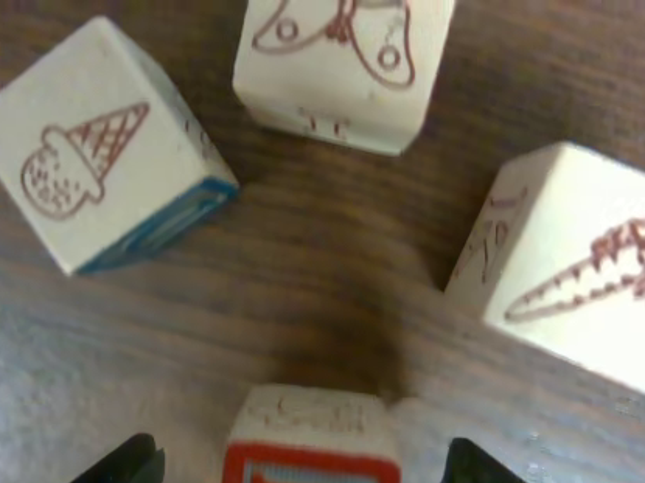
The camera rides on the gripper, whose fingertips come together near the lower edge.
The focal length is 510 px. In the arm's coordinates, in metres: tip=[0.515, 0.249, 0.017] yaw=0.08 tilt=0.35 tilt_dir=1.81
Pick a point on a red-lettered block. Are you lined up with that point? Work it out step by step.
Red-lettered block: pixel (310, 482)
Spot straight below the gripper: (297, 463)
Offset right in the image ≈ 0.003 m
Offset up in the image ≈ 0.002 m
Image right, in the arm's axes = (cos(yaw), sin(yaw)) = (cos(0.08), sin(0.08)) = (0.997, 0.080)
Image up, in the arm's axes = (-sin(yaw), cos(yaw)) = (-0.080, 0.997)
Move = offset right · image right + offset up · image up = 0.003 · (0.997, 0.080) + 0.002 · (-0.080, 0.997) = (0.003, 0.002) m
New position = tip + move = (0.515, 0.249) + (0.003, 0.002) = (0.518, 0.251) m
Length of the move = √(0.003² + 0.002²) = 0.004 m
Lined up (within 0.02 m)? 0.004 < 0.02, so yes
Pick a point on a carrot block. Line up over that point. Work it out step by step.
Carrot block: pixel (599, 255)
Spot straight below the gripper: (297, 463)
Offset right in the image ≈ 0.048 m
Offset up in the image ≈ 0.040 m
Image right, in the arm's axes = (cos(yaw), sin(yaw)) = (cos(0.08), sin(0.08)) = (0.997, 0.080)
Image up, in the arm's axes = (-sin(yaw), cos(yaw)) = (-0.080, 0.997)
Move = offset right · image right + offset up · image up = 0.048 · (0.997, 0.080) + 0.040 · (-0.080, 0.997) = (0.045, 0.044) m
New position = tip + move = (0.515, 0.249) + (0.045, 0.044) = (0.560, 0.293) m
Length of the move = √(0.045² + 0.044²) = 0.063 m
Lined up to begin with (within 0.02 m)? 0.063 ≥ 0.02, so no
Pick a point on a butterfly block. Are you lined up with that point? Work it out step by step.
Butterfly block: pixel (341, 56)
Spot straight below the gripper: (297, 463)
Offset right in the image ≈ 0.008 m
Offset up in the image ≈ 0.072 m
Image right, in the arm's axes = (cos(yaw), sin(yaw)) = (cos(0.08), sin(0.08)) = (0.997, 0.080)
Image up, in the arm's axes = (-sin(yaw), cos(yaw)) = (-0.080, 0.997)
Move = offset right · image right + offset up · image up = 0.008 · (0.997, 0.080) + 0.072 · (-0.080, 0.997) = (0.002, 0.072) m
New position = tip + move = (0.515, 0.249) + (0.002, 0.072) = (0.517, 0.321) m
Length of the move = √(0.002² + 0.072²) = 0.072 m
Lined up (within 0.02 m)? 0.072 ≥ 0.02, so no
